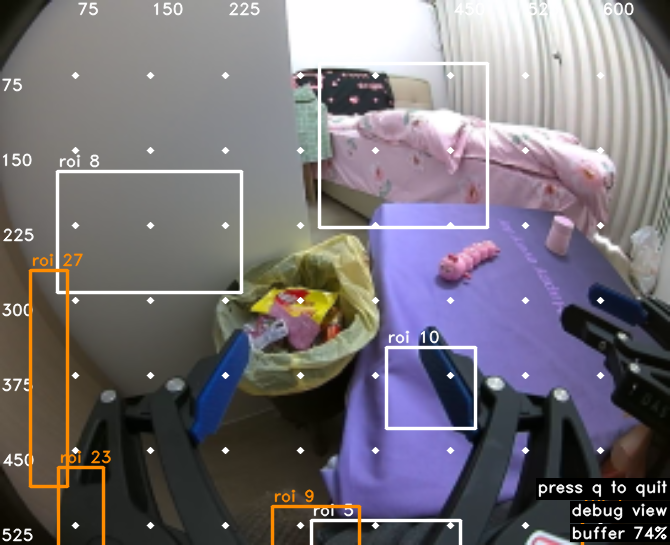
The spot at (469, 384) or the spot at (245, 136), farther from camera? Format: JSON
{"result": "spot at (245, 136)"}

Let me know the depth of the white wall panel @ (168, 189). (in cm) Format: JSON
{"result_cm": 29.5}

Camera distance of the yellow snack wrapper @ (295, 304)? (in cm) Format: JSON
{"result_cm": 38.7}

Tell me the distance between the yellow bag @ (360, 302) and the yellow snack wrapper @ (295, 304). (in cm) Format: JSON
{"result_cm": 11.4}

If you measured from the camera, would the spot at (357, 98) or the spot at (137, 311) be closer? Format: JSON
{"result": "spot at (137, 311)"}

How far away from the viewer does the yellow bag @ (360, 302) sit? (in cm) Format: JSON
{"result_cm": 32.0}

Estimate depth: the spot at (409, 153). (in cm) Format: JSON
{"result_cm": 103.4}

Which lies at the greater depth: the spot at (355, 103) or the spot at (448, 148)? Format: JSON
{"result": "spot at (355, 103)"}

